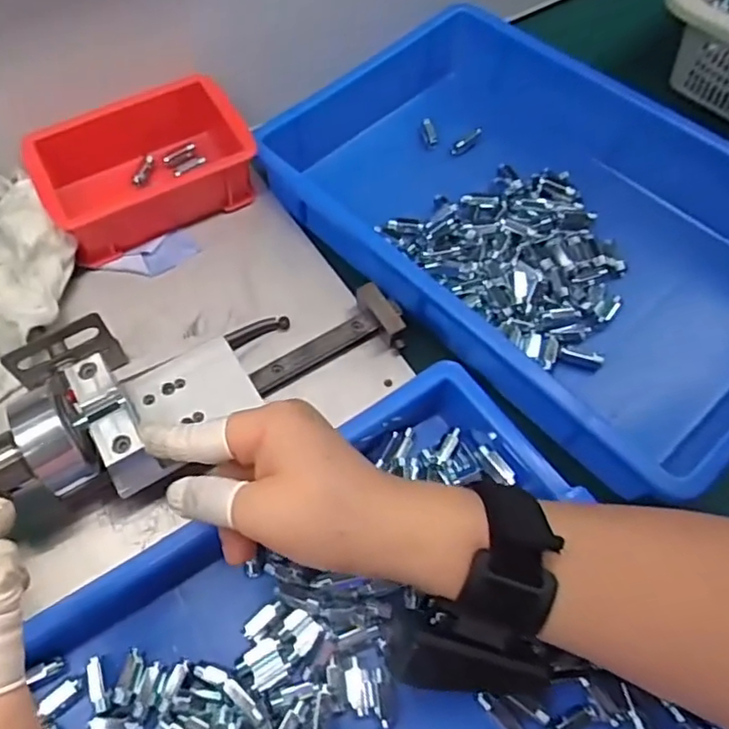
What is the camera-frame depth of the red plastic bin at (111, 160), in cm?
45.3
